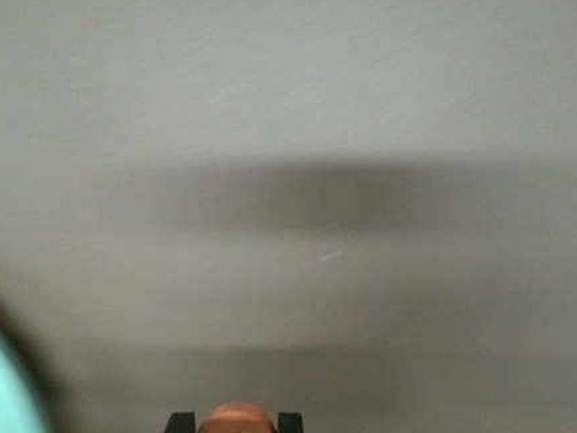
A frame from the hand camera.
how far away is the surface at 356,124 from the camera in this shot
Report lengths in cm. Return JSON. Answer: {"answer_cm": 20.8}
If I'm looking through this camera, how far away is the surface at 321,17? Report lengths in cm. Return JSON. Answer: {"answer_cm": 20.3}
need distance the surface at 499,311 to the surface at 325,3
Report lengths in cm. Return JSON. Answer: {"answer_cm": 14.2}
